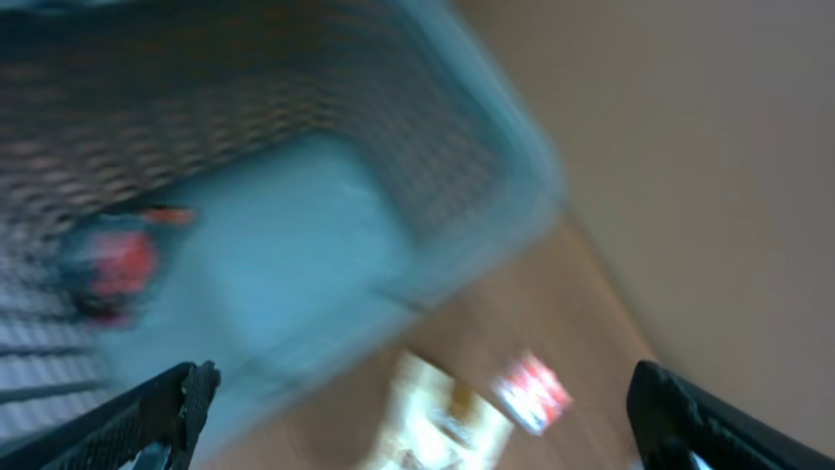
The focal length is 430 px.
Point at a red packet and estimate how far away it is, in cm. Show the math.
Pixel: (529, 389)
Edges: (508, 369), (557, 418)
Apparent size = sqrt((557 - 508)^2 + (418 - 369)^2) = 69 px
Physical size: about 9.5 cm
Distance = focal length * physical size / apparent size = 430 * 9.5 / 69 = 59.2 cm
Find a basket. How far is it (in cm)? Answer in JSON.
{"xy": [166, 93], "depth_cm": 39.4}
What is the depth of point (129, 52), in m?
0.34
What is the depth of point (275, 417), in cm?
47.5
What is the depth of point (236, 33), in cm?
38.9
